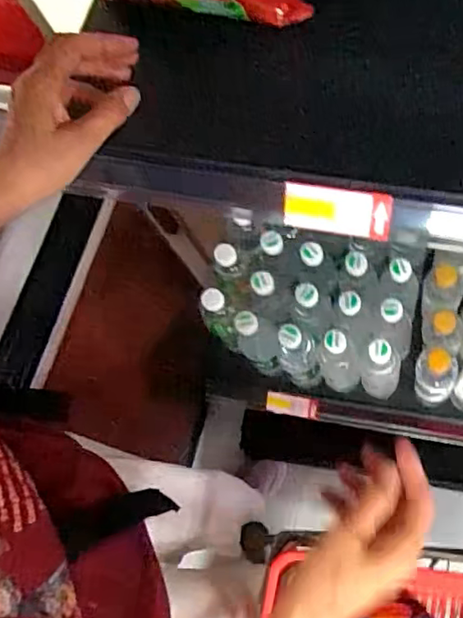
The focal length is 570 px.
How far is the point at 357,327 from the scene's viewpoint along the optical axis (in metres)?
0.91

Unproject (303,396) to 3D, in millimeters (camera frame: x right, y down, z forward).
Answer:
(143, 161, 1025)

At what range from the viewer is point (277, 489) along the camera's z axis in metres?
1.31

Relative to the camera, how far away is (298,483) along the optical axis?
1302 millimetres

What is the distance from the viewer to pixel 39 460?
0.45 m

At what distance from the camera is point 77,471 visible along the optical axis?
0.46m

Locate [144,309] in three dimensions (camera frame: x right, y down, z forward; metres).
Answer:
(-0.128, 0.003, 1.029)

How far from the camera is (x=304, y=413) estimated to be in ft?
3.36

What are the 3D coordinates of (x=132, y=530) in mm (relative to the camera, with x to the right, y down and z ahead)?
(-66, 168, 456)

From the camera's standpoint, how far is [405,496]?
39.7cm

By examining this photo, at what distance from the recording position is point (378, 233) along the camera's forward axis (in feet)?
1.61

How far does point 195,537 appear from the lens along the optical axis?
75.7cm
